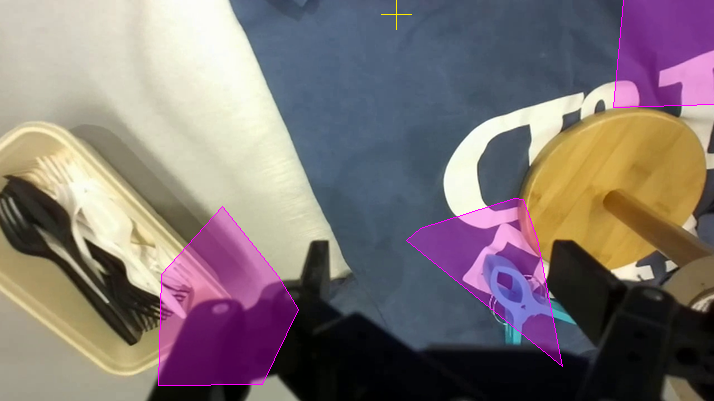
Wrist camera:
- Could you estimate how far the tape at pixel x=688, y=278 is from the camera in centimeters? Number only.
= 24.2
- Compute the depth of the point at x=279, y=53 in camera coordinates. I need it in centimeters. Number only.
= 31.3
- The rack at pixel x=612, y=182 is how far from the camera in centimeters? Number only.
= 35.9
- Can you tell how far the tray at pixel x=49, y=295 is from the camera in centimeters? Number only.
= 36.9
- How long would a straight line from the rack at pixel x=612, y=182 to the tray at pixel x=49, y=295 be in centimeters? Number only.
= 51.1
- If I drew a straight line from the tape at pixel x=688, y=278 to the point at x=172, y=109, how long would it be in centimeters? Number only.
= 37.8
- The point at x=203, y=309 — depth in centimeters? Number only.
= 10.7
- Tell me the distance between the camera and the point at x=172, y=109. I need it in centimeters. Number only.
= 33.4
